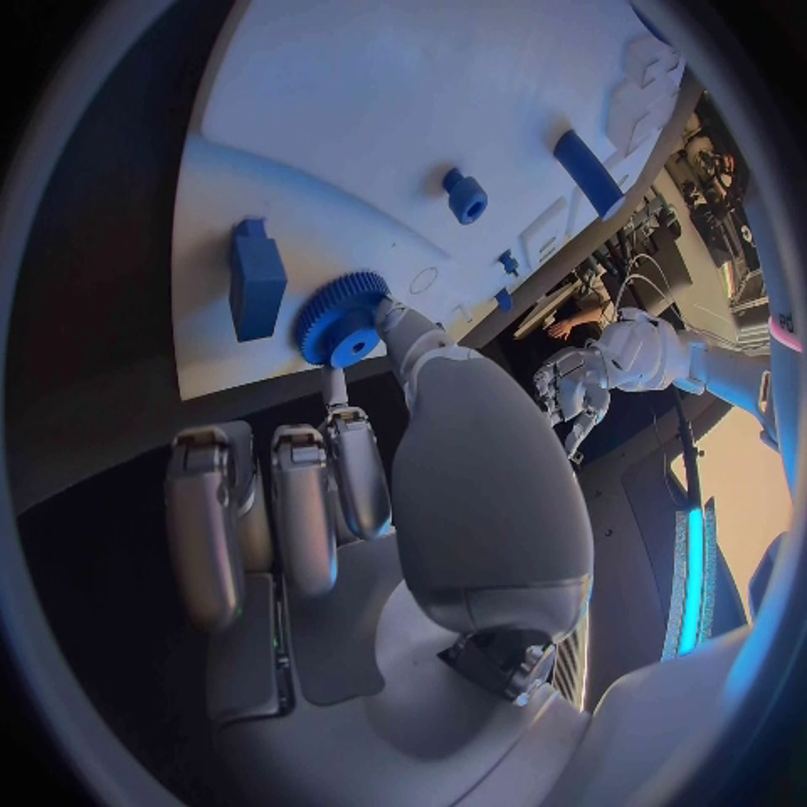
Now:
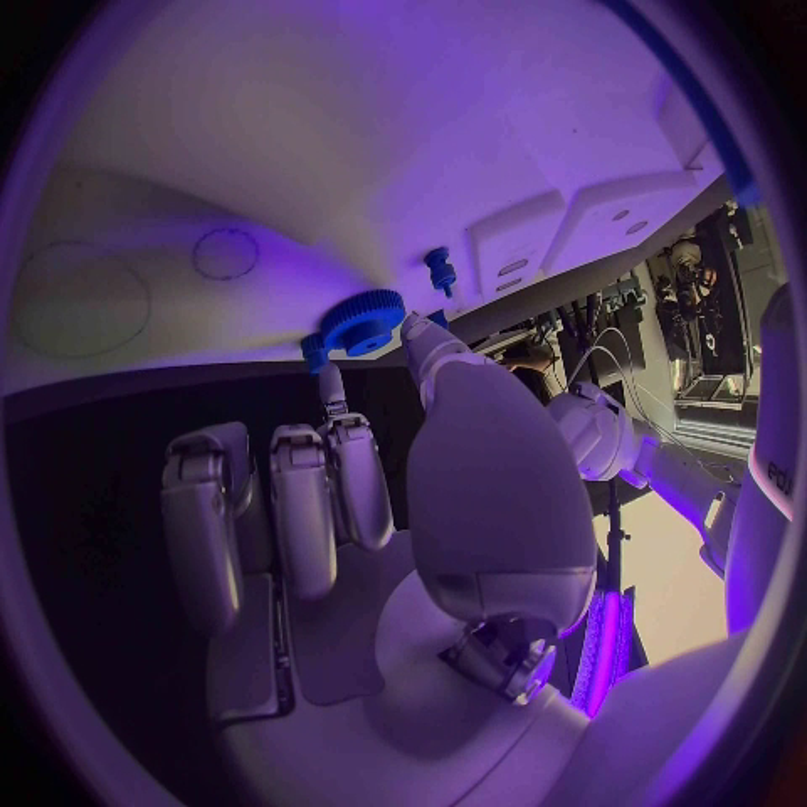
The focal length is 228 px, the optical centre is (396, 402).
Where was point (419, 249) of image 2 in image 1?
[494, 256]
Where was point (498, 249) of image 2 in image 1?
[537, 239]
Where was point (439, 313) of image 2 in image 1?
[504, 290]
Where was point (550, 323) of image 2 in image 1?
[592, 270]
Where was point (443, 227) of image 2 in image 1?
[508, 240]
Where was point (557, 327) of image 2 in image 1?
[599, 271]
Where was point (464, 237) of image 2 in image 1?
[518, 240]
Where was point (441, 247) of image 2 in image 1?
[507, 250]
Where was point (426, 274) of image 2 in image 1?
[500, 268]
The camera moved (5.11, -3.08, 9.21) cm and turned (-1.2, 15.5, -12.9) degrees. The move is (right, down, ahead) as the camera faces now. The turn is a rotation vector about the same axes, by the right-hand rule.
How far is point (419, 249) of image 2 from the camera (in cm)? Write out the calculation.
In image 1: (494, 256)
Lens distortion: too large to triangulate
Estimated depth: about 10.8 cm
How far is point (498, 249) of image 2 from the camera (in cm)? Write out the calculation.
In image 1: (537, 239)
Lens distortion: too large to triangulate
Estimated depth: about 11.5 cm
